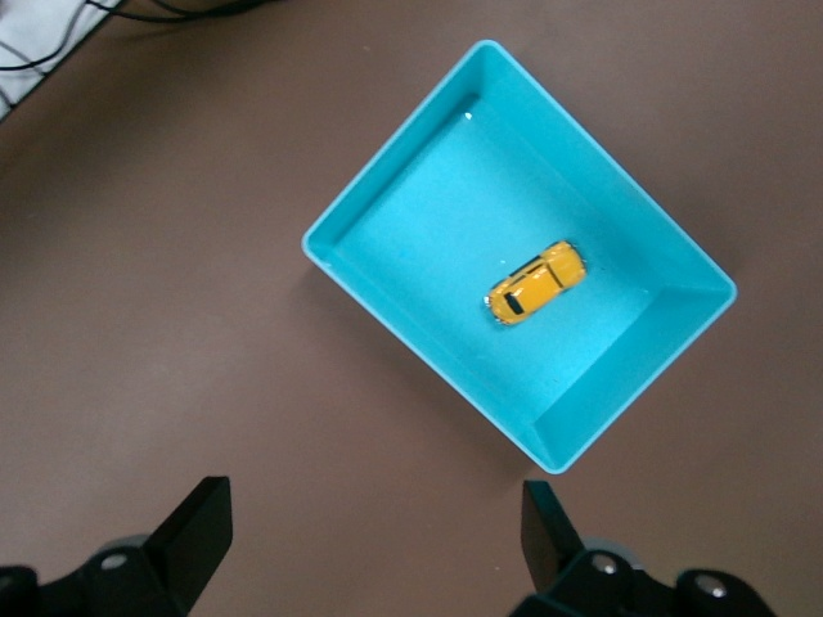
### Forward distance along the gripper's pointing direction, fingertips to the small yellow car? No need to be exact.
about 356 mm

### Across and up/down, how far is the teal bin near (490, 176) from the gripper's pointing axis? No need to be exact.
96 mm to the right; 159 mm up

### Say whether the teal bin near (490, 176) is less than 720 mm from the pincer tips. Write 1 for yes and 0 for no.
1

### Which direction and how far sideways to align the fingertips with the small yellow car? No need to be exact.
160 mm to the right

